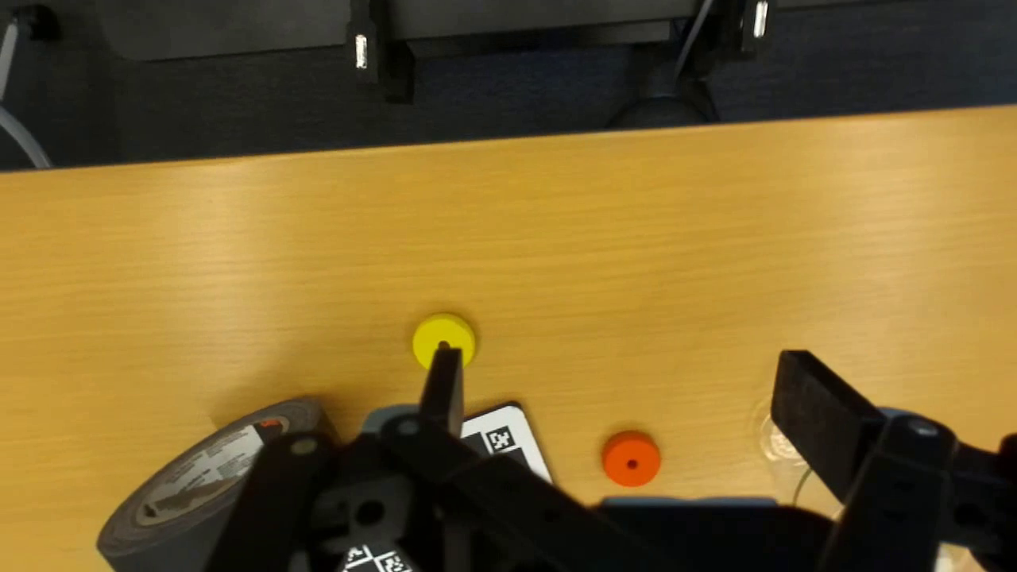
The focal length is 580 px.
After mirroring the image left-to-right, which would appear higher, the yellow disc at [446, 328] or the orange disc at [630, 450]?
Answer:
The yellow disc.
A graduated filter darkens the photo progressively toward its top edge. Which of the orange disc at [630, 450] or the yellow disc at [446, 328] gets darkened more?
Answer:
The yellow disc.
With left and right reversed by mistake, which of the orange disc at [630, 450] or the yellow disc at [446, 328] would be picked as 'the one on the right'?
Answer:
The yellow disc.
